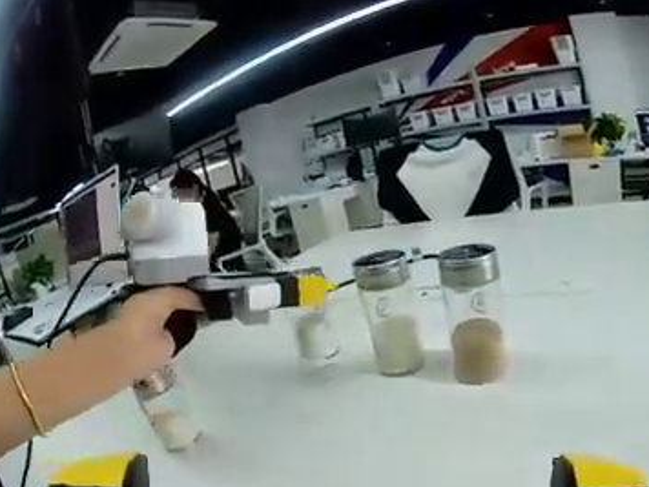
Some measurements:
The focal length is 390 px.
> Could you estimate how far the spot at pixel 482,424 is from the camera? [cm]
It's roughly 27 centimetres from the lens.
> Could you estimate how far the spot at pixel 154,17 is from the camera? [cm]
It's roughly 240 centimetres from the lens.
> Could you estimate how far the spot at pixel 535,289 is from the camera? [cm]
It's roughly 48 centimetres from the lens.
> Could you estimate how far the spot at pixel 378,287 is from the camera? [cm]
It's roughly 36 centimetres from the lens.
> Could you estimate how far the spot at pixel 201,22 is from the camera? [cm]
It's roughly 276 centimetres from the lens.
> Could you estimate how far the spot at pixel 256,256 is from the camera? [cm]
It's roughly 232 centimetres from the lens.
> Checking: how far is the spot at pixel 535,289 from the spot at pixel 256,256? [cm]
Looks like 197 centimetres.
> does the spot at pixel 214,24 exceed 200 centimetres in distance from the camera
yes
